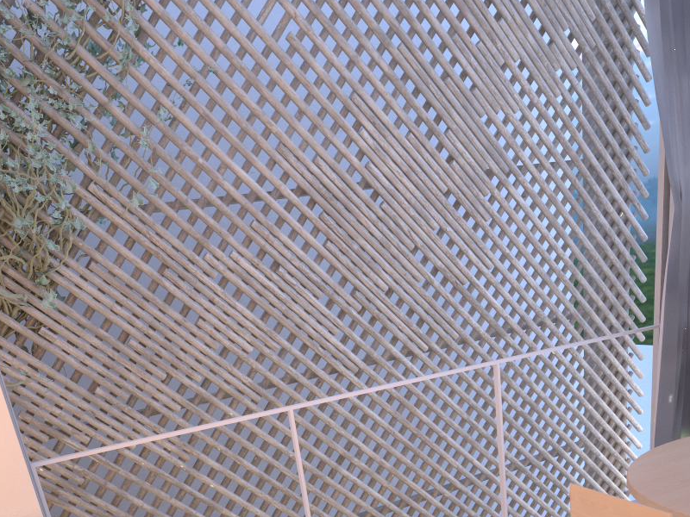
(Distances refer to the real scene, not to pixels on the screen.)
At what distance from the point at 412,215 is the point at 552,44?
1130 millimetres

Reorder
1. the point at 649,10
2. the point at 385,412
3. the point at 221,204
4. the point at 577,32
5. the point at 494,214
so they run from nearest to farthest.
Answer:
1. the point at 649,10
2. the point at 221,204
3. the point at 385,412
4. the point at 494,214
5. the point at 577,32

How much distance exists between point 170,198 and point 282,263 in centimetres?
135

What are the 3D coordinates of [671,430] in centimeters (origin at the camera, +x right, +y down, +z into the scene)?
(89, 43, 194)

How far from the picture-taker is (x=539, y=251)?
4136mm

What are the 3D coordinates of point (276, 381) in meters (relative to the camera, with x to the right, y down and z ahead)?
(-0.31, 0.51, 3.30)

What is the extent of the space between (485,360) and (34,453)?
7.60ft

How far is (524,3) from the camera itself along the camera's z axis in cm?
419

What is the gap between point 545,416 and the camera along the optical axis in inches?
162

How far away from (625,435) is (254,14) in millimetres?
3239

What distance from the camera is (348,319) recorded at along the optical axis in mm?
4865

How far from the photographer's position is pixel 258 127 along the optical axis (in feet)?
15.4

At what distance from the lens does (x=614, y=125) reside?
14.5ft

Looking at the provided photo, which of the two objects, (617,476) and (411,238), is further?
(617,476)

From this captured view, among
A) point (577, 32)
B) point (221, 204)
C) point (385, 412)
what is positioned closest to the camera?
point (221, 204)

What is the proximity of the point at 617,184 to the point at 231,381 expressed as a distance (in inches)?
101

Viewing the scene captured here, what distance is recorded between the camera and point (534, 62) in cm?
414

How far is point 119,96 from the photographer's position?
3256 mm

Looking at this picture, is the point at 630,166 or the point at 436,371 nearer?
the point at 436,371

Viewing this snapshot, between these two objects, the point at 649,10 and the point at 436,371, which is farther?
the point at 436,371

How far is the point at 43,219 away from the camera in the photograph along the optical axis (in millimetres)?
2897

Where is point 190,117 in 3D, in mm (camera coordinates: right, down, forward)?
(-850, -703, 4552)

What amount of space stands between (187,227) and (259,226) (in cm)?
31
